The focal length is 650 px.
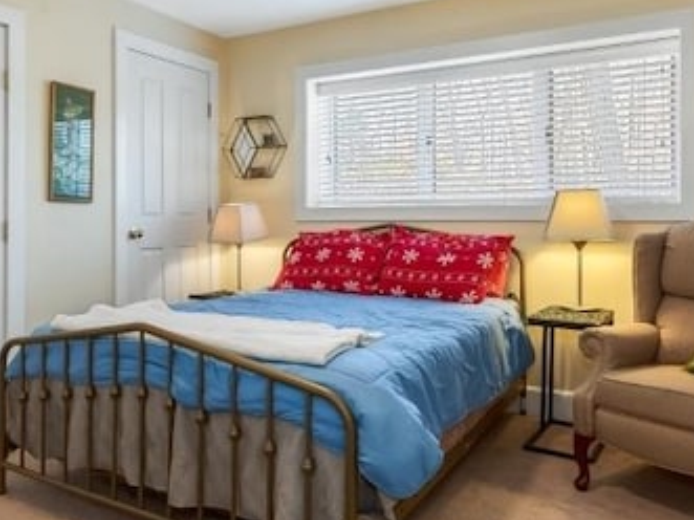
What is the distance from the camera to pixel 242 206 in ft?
13.6

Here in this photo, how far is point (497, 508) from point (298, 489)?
1.06 meters

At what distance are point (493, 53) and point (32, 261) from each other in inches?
111

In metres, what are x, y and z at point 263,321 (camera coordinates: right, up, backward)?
(-0.33, -0.23, -2.48)

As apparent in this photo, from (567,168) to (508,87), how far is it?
0.59m

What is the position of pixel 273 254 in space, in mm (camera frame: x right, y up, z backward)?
(-532, 43, -4544)

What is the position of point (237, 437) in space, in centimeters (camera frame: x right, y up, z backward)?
(-33, -53, -195)

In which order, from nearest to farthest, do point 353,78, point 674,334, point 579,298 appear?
point 674,334 < point 579,298 < point 353,78

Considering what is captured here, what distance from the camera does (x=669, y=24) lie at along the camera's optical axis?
11.1 feet

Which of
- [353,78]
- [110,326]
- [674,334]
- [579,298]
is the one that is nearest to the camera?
[110,326]

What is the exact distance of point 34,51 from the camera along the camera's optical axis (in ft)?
10.4

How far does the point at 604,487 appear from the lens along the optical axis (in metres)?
2.81

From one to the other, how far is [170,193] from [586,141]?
253 centimetres

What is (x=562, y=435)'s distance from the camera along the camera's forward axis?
3.48 metres

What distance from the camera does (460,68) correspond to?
3945 millimetres

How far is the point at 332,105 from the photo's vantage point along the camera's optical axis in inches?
173

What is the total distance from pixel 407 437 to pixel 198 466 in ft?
2.25

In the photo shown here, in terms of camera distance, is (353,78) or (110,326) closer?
(110,326)

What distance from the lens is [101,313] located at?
250cm

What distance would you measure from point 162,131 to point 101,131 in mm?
525

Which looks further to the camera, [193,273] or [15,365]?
[193,273]

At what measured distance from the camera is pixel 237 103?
4619mm

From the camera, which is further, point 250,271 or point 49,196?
point 250,271
